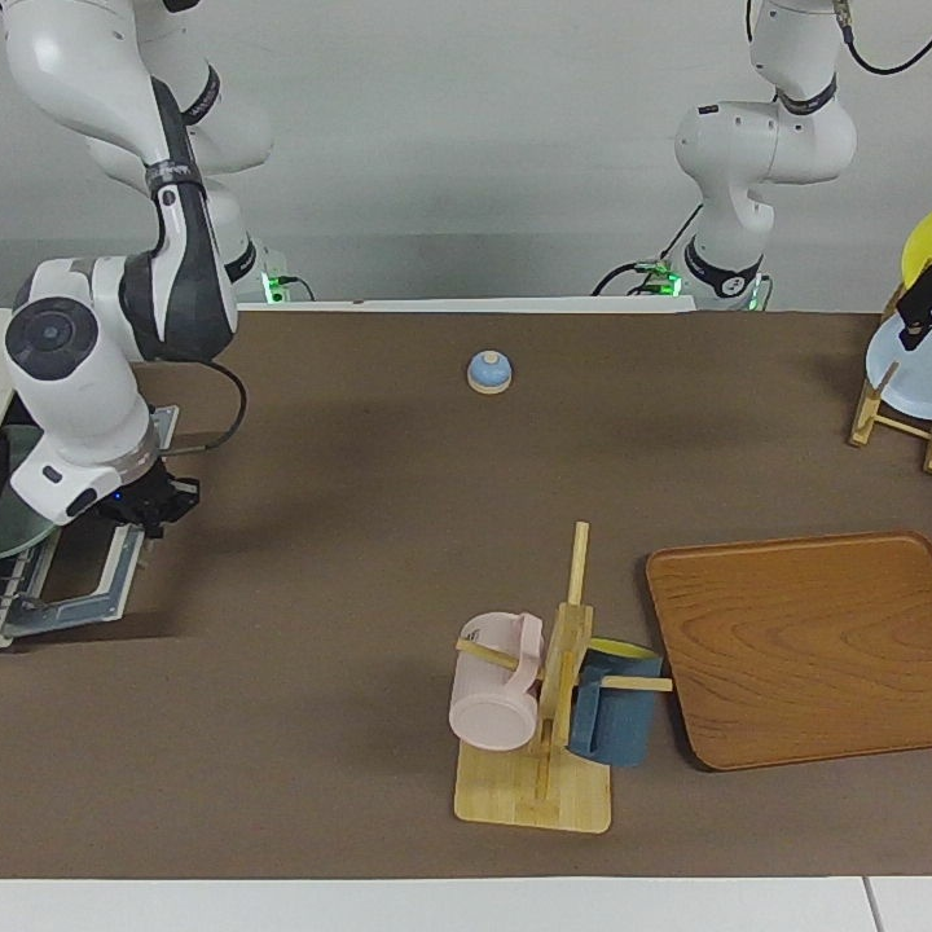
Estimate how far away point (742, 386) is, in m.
1.162
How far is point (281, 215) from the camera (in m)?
1.827
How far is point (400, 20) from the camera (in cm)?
148.2
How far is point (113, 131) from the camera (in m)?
0.709
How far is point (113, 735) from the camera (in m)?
0.858
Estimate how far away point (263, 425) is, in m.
1.107
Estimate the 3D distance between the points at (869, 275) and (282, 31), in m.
1.505
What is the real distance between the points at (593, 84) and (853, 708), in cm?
127.2
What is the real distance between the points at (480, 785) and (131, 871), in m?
0.352
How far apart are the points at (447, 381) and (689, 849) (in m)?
0.676
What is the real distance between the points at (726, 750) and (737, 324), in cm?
66.3
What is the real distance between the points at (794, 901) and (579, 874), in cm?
20.9
